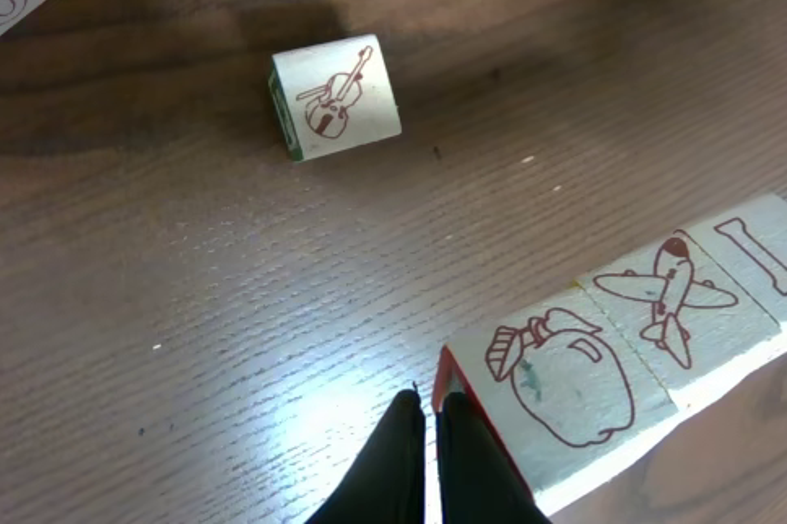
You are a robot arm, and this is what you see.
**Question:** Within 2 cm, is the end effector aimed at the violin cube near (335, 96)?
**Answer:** No

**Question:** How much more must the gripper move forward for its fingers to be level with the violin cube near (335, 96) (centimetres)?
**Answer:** 7.9 cm in the pointing direction.

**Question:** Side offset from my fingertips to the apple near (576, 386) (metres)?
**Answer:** Roughly 0.025 m right.

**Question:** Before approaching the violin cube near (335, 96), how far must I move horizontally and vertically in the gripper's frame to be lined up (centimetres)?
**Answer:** Shift 2.7 cm left and 4.1 cm up.

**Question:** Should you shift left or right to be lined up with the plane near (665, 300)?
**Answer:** Right, no doubt.

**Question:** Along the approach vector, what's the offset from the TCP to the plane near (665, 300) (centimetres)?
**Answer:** That'd be 1.4 cm.

